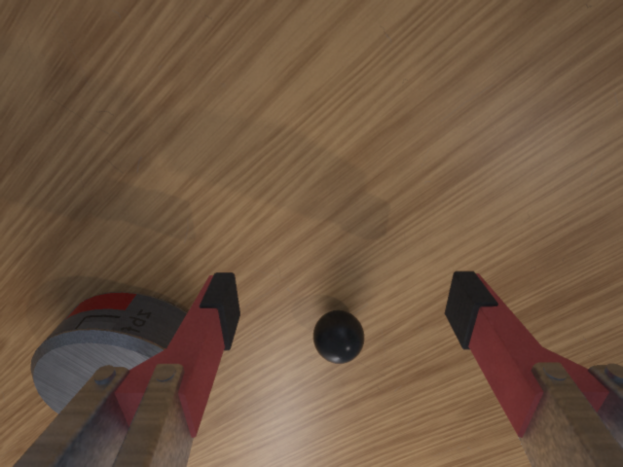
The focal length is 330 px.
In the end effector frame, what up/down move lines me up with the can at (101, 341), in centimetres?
3.4 cm down

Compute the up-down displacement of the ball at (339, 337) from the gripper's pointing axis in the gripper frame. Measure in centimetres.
4.1 cm down

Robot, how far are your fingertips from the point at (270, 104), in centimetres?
Approx. 7.9 cm

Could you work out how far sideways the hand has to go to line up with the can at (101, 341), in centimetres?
10.7 cm to the left

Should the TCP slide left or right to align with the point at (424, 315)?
Right

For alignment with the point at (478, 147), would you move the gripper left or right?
Right

